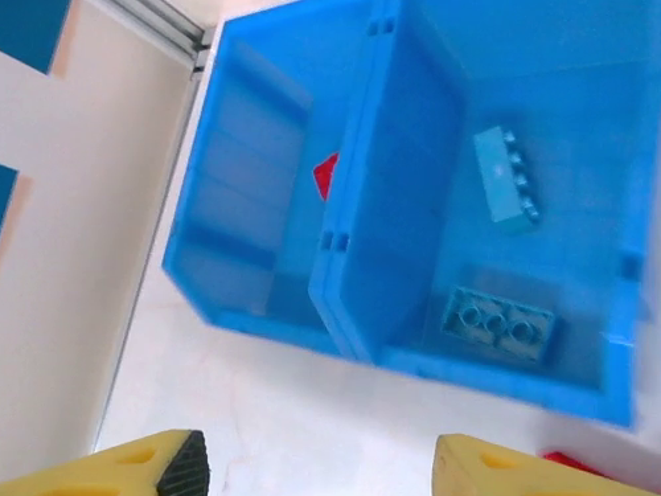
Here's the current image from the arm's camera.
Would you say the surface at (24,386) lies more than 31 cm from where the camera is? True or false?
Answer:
true
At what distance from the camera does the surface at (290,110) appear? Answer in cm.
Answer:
47
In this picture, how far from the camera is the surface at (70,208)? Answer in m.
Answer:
0.58
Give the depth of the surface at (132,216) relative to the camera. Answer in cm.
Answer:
65
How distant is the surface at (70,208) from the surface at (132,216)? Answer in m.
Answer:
0.08
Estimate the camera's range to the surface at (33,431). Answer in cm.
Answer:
57
